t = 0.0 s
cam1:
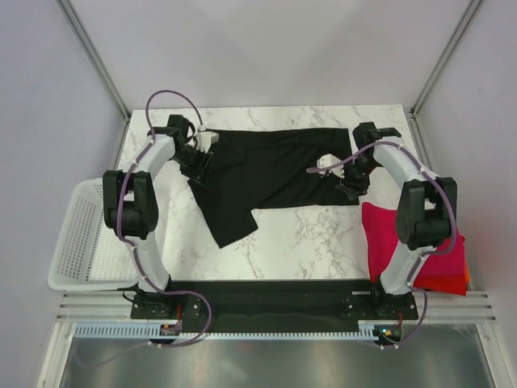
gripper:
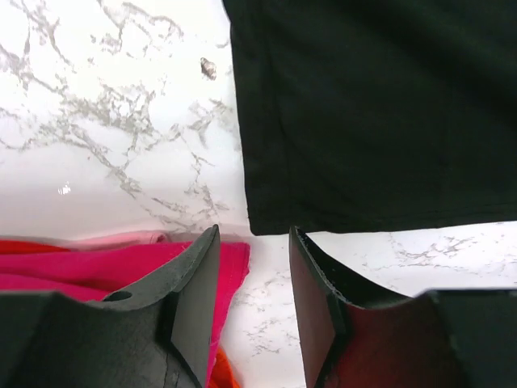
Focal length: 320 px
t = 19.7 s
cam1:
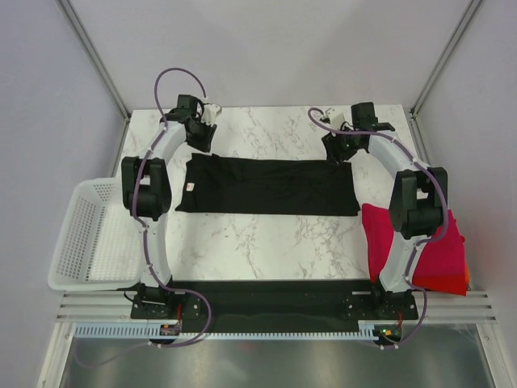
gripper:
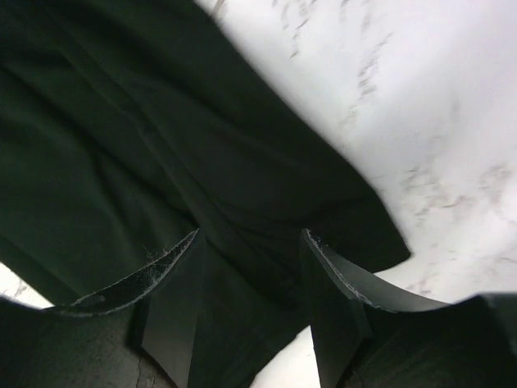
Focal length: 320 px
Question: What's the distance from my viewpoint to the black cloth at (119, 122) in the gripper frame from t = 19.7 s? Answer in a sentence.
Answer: The camera sees the black cloth at (119, 122) in the gripper frame from t = 19.7 s at a depth of 20.3 cm.

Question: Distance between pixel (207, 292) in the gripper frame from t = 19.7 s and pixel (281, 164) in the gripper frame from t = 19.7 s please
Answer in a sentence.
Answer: Measured point to point, pixel (207, 292) in the gripper frame from t = 19.7 s and pixel (281, 164) in the gripper frame from t = 19.7 s are 10.6 cm apart.

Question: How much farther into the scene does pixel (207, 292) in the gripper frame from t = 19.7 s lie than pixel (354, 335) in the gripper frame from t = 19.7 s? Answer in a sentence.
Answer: Measured from the camera, pixel (207, 292) in the gripper frame from t = 19.7 s sits behind pixel (354, 335) in the gripper frame from t = 19.7 s by 15.8 cm.

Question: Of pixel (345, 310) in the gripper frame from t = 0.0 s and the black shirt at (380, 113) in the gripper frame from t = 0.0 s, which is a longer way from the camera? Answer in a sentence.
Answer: Between pixel (345, 310) in the gripper frame from t = 0.0 s and the black shirt at (380, 113) in the gripper frame from t = 0.0 s, the object deeper in the scene is the black shirt at (380, 113) in the gripper frame from t = 0.0 s.

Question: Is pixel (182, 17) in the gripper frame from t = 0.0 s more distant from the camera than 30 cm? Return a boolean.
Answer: false

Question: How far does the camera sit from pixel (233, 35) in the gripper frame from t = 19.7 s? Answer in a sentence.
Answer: Looking through the camera, pixel (233, 35) in the gripper frame from t = 19.7 s is about 18.9 cm away.

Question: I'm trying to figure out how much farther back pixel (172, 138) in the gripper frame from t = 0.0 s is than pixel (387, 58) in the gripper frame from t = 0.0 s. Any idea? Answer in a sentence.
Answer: The offset in depth of pixel (172, 138) in the gripper frame from t = 0.0 s relative to pixel (387, 58) in the gripper frame from t = 0.0 s is 2.9 cm.

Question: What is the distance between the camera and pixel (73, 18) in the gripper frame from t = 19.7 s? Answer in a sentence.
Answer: The image puts pixel (73, 18) in the gripper frame from t = 19.7 s at a depth of 18.7 cm.

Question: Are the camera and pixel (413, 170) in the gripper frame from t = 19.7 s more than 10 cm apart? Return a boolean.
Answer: true

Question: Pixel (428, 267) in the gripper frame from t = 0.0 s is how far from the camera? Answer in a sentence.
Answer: From where the picture was taken, pixel (428, 267) in the gripper frame from t = 0.0 s is about 24.9 cm away.

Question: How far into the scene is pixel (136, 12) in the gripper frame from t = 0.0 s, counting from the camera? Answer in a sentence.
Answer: Pixel (136, 12) in the gripper frame from t = 0.0 s lies at roughly 16.6 cm from the camera.

